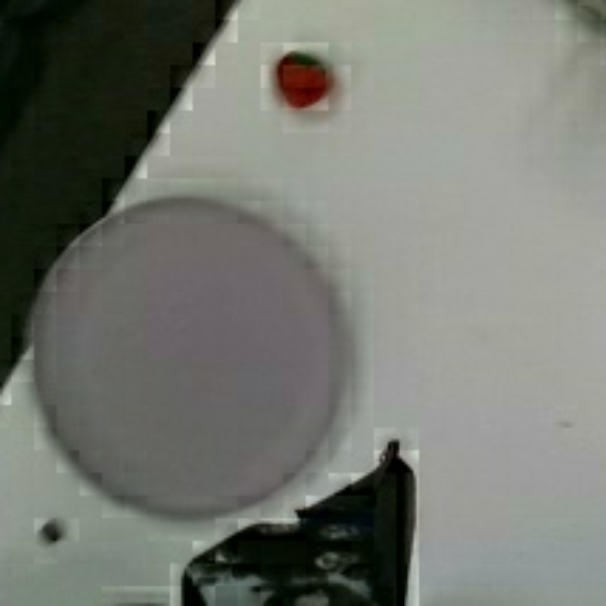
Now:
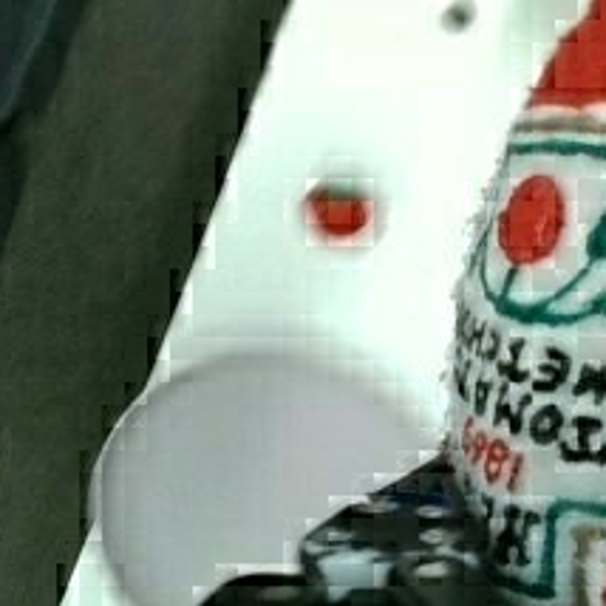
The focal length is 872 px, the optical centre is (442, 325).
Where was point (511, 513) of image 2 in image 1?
moved
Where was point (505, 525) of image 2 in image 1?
moved
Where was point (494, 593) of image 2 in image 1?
on the gripper
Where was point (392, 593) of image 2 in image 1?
on the gripper
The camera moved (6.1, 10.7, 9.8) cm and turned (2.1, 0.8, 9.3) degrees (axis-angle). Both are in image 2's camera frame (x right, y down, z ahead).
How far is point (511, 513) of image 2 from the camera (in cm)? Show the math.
Match in image 1: it moved, so can't triangulate
Estimated depth ≈ 11.7 cm
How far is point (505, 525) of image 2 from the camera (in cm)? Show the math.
Match in image 1: it moved, so can't triangulate
Estimated depth ≈ 11.7 cm
